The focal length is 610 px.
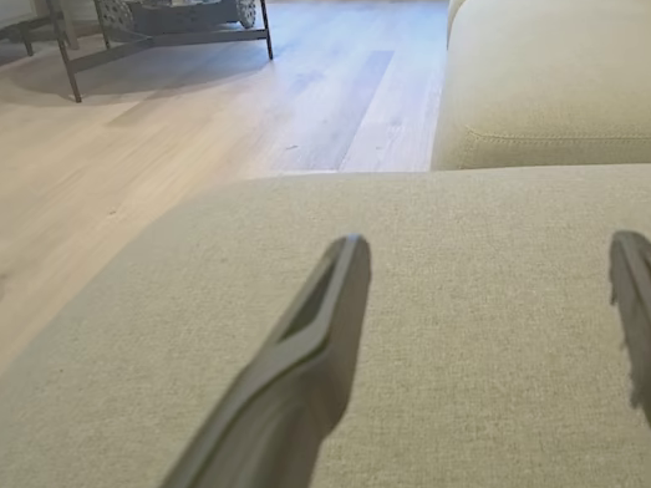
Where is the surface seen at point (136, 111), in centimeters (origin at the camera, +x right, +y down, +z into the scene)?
(-54.6, -39.8, 197.5)

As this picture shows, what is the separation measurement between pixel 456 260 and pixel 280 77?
1935mm

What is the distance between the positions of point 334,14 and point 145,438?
317.2 centimetres

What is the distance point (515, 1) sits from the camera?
4.222ft

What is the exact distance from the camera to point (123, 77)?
232.3 centimetres

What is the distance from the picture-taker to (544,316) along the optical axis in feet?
1.046

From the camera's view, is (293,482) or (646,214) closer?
(293,482)

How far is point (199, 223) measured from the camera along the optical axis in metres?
0.501

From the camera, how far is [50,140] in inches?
71.30

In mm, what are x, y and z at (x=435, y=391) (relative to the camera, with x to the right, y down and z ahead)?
(52, 71, 293)

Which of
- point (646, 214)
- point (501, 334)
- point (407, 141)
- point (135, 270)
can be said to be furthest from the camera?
point (407, 141)

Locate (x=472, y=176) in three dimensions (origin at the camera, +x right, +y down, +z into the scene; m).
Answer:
(0.126, -0.059, 0.517)

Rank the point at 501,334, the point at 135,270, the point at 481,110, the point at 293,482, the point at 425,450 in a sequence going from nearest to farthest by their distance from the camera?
the point at 293,482 < the point at 425,450 < the point at 501,334 < the point at 135,270 < the point at 481,110

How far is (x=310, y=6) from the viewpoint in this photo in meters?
3.432

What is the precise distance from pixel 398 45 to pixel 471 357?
7.911ft

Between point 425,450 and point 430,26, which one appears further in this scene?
point 430,26

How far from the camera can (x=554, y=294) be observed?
33.3cm

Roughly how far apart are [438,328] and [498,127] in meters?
0.434

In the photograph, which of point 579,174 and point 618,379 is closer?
point 618,379

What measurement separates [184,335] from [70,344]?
0.073 meters

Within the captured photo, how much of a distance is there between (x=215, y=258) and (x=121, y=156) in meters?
1.315

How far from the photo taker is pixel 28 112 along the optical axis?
6.719 ft

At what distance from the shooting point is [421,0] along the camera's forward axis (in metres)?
3.554
